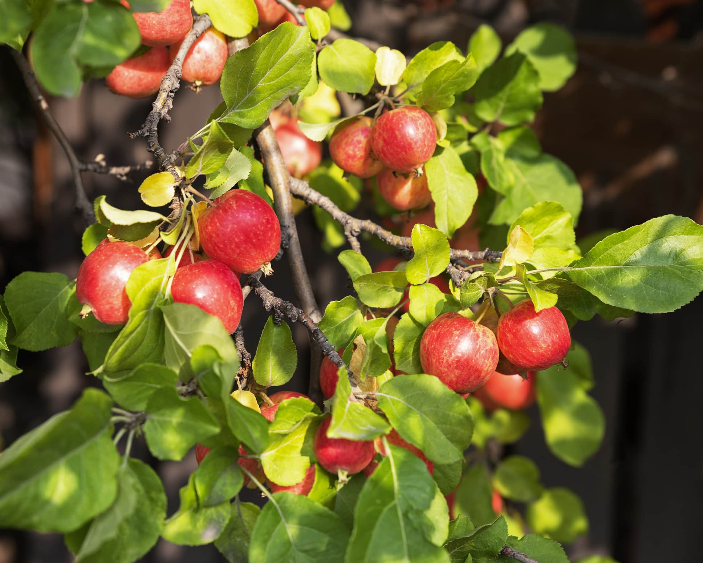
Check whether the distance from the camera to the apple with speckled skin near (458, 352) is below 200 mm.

no

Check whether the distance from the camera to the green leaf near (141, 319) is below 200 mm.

no

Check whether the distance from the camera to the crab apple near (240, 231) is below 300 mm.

no

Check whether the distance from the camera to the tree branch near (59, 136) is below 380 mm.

no

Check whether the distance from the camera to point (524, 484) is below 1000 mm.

yes

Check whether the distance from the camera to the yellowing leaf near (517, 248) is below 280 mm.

no

